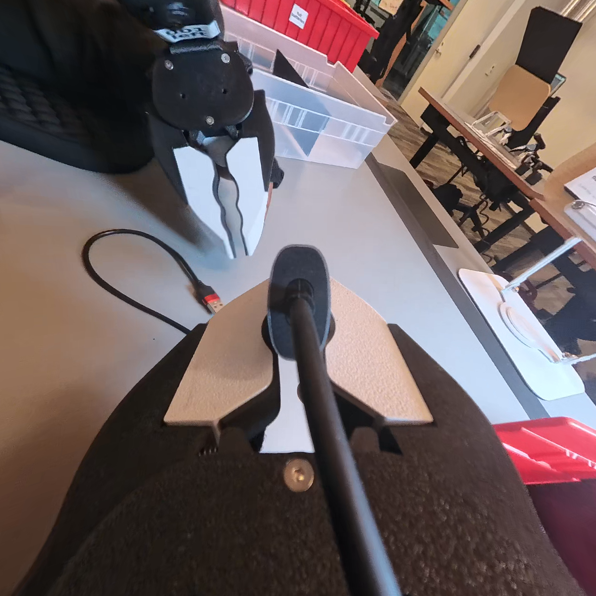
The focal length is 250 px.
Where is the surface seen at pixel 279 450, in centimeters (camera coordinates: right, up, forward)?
(-1.3, -10.8, 18.0)

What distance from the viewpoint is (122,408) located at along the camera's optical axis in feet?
0.22

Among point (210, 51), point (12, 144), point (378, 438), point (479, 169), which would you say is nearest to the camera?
point (378, 438)

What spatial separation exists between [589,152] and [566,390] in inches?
13.08

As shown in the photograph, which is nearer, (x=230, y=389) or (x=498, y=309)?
(x=230, y=389)

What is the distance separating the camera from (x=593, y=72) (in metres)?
3.08

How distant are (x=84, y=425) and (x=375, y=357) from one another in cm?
17.0

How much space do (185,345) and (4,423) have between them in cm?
13.6

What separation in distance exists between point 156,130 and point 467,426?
0.25m

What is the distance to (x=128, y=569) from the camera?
0.04 m

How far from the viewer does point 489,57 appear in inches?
144.83

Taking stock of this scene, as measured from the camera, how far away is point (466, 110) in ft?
13.89

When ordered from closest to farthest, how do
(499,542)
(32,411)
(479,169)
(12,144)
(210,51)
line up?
(499,542)
(32,411)
(210,51)
(12,144)
(479,169)

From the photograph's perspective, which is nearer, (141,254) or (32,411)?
(32,411)

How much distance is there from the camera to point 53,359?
0.515ft

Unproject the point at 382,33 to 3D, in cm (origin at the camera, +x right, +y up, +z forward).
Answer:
(88.9, 277.7, 264.6)

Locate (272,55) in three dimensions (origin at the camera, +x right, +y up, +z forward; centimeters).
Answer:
(-4.4, 43.3, 45.2)

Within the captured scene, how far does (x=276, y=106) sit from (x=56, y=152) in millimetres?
248

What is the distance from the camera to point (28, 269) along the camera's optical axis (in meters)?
0.18

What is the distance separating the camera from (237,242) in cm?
27.2

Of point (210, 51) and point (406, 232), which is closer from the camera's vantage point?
point (210, 51)

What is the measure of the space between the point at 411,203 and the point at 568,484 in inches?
18.80

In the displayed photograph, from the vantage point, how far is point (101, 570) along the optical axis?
0.04m
